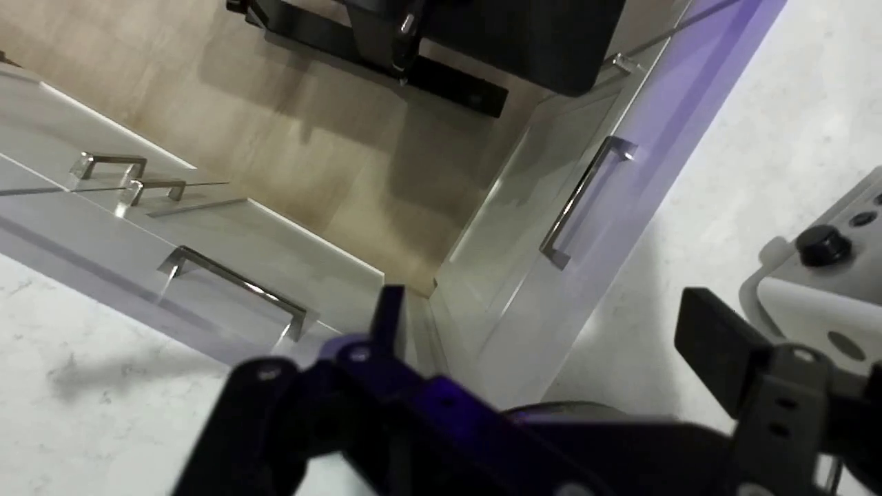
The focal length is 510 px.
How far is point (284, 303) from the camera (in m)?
0.510
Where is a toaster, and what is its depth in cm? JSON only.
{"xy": [813, 307], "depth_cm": 31.3}
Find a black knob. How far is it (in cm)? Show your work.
Location: (823, 246)
Edges: (820, 225), (827, 266)
Size in the image = √((827 − 820)² + (266 − 225)²) = 42 px
True size ≈ 2.7 cm
Depth = focal length × true size / size in the image = 510 × 2.7 / 42 = 32.8 cm
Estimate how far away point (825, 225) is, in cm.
33.1
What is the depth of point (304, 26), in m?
1.171
